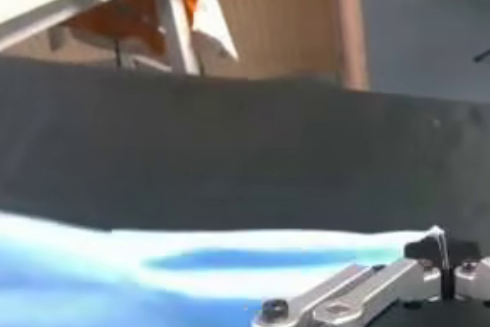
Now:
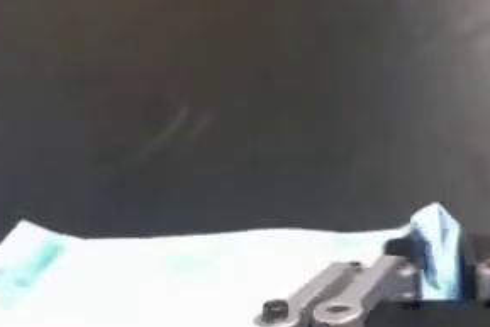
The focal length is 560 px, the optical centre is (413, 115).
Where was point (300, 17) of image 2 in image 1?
[350, 167]
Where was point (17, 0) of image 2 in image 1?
[88, 99]
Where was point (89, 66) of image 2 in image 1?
[138, 200]
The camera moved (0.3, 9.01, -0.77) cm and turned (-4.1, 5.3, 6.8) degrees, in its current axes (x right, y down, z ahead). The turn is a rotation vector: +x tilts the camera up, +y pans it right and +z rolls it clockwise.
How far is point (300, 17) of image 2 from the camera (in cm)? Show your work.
Same point in image 1: (350, 167)
Lens distortion: small
Without the rotation = (350, 167) rotated by (4.1, -5.3, -6.8) degrees = (302, 138)
Shift in y = 138 - 17 = 121 px
Pixels from centre = 138 - 115 = 23 px
Depth = (focal length * move down - pixels from centre * move ahead) / shift = (560 * 9.01 - 23 * (-0.77)) / 121 = (5045.6 - (-17.71)) / 121 = 5063.31 / 121 = 41.8 cm
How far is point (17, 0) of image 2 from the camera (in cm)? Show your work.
Same point in image 1: (88, 99)
Lens distortion: too large to triangulate
Depth by eye ~ 49.1 cm
